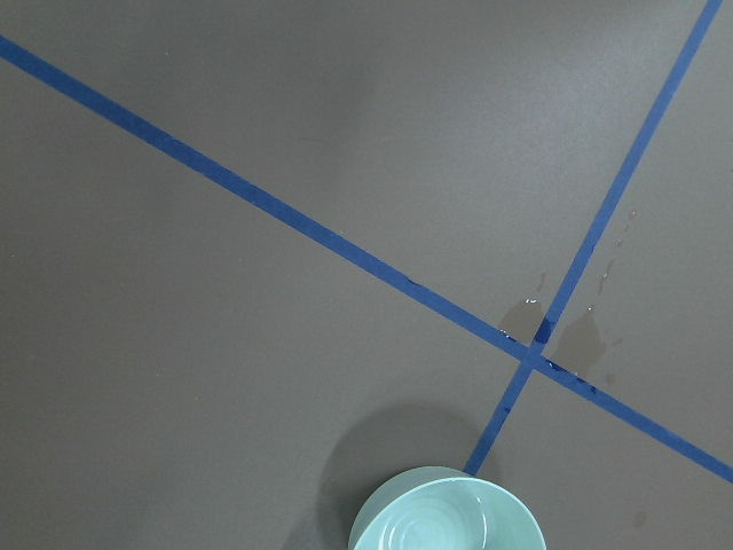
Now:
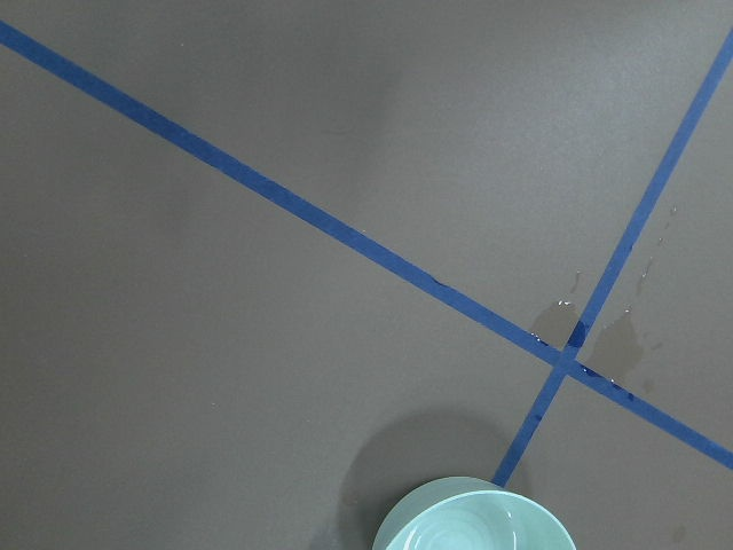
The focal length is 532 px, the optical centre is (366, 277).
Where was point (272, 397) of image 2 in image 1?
[253, 391]
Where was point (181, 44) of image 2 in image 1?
[166, 53]
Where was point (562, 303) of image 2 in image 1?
[529, 301]
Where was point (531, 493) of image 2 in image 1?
[500, 480]
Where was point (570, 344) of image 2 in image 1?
[537, 340]
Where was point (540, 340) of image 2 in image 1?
[508, 337]
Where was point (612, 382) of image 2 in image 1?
[576, 375]
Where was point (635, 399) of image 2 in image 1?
[597, 392]
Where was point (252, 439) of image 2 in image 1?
[234, 432]
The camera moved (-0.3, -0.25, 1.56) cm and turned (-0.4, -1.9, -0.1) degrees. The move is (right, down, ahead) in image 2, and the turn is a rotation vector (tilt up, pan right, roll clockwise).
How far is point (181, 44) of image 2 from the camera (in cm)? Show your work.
Same point in image 1: (166, 53)
Lens distortion: small
With the camera's turn undone = (166, 53) rotated by (0.4, 1.9, 0.1) degrees = (186, 51)
Shift in y = 51 − 44 = 7 px, too small to triangulate
Depth by eye ≈ 27.9 cm
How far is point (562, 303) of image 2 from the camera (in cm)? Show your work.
Same point in image 1: (529, 301)
Lens distortion: small
With the camera's turn undone = (529, 301) rotated by (0.4, 1.9, 0.1) degrees = (548, 298)
Shift in x = 548 − 562 = -14 px
Pixels from centre = 548 − 366 = 182 px
Depth = (focal length × move right − pixels from centre × move ahead) / shift = (532 × (-0.3) − 182 × 1.56) / (-14) = (-159.6 − 283.92) / (-14) = -443.52 / (-14) = 31.7 cm
